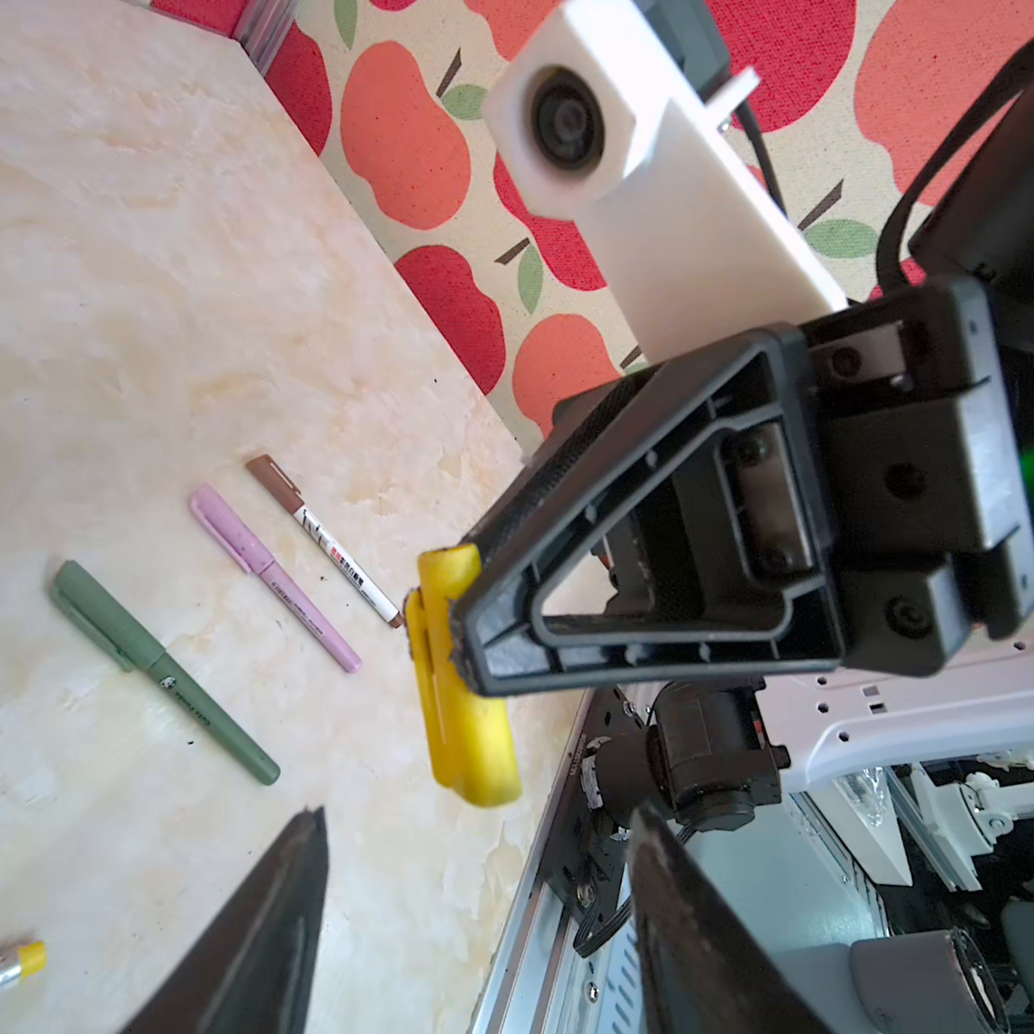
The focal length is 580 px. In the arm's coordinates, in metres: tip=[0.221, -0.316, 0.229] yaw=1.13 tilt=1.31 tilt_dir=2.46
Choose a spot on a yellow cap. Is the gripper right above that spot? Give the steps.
Yellow cap: pixel (33, 956)
Going straight down, the gripper lands at: (72, 983)
Gap right in the picture ≈ -0.018 m
Gap up in the picture ≈ 0.006 m
Picture right, in the arm's axes = (cos(yaw), sin(yaw)) = (cos(1.13), sin(1.13)) = (0.427, 0.904)
Picture up, in the arm's axes = (-sin(yaw), cos(yaw)) = (-0.904, 0.427)
Move = gap right · picture right + gap up · picture up = -0.018 · (0.427, 0.904) + 0.006 · (-0.904, 0.427) = (-0.013, -0.014) m
New position = tip + move = (0.221, -0.316) + (-0.013, -0.014) = (0.208, -0.330) m
Distance to move = √((-0.013)² + (-0.014)²) = 0.019 m
Lined up (within 0.02 m)? 0.019 < 0.02, so yes
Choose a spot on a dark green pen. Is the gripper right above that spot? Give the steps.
Dark green pen: pixel (84, 601)
Going straight down, the gripper lands at: (72, 983)
Gap right in the picture ≈ -0.054 m, after correcting for the viewing angle (in raw pixels, the point is right of the landing spot)
Gap up in the picture ≈ 0.125 m
Picture right, in the arm's axes = (cos(yaw), sin(yaw)) = (cos(1.13), sin(1.13)) = (0.427, 0.904)
Picture up, in the arm's axes = (-sin(yaw), cos(yaw)) = (-0.904, 0.427)
Move = gap right · picture right + gap up · picture up = -0.054 · (0.427, 0.904) + 0.125 · (-0.904, 0.427) = (-0.136, 0.005) m
New position = tip + move = (0.221, -0.316) + (-0.136, 0.005) = (0.085, -0.311) m
Distance to move = √((-0.136)² + 0.005²) = 0.136 m
Lined up (within 0.02 m)? 0.136 ≥ 0.02, so no
